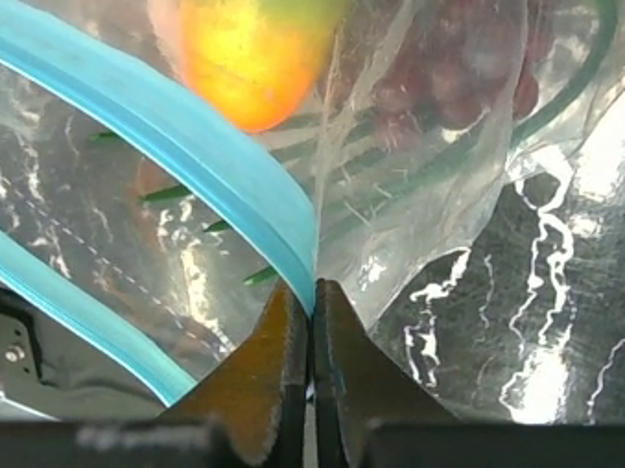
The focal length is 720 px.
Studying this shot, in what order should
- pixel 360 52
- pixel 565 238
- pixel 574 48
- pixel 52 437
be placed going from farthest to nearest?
pixel 565 238, pixel 574 48, pixel 360 52, pixel 52 437

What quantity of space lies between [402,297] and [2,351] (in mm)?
368

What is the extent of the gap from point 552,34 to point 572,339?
17.8 centimetres

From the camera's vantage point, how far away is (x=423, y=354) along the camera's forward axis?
0.44m

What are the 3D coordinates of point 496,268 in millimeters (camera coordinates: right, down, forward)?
(98, 18, 385)

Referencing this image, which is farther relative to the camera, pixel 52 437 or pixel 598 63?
pixel 598 63

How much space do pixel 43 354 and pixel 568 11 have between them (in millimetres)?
485

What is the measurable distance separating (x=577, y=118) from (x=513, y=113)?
4.5cm

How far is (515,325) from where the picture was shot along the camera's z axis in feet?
1.31

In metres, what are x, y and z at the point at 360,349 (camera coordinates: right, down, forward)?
(0.007, 0.016, 0.103)

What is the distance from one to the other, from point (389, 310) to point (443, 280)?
42 mm

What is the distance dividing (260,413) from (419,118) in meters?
0.21

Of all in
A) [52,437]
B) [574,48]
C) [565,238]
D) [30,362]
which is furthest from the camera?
[30,362]

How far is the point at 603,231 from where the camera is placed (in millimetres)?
350

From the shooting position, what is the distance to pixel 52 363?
1.951 ft

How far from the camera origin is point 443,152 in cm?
28.0

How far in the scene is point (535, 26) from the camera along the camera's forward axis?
281mm

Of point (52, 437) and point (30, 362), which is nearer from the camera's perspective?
point (52, 437)

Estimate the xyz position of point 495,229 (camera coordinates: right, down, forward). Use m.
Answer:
(0.094, -0.003, 0.373)

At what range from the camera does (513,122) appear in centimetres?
28.9

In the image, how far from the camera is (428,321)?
42.2 centimetres

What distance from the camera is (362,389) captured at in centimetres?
8.8

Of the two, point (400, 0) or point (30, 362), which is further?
point (30, 362)
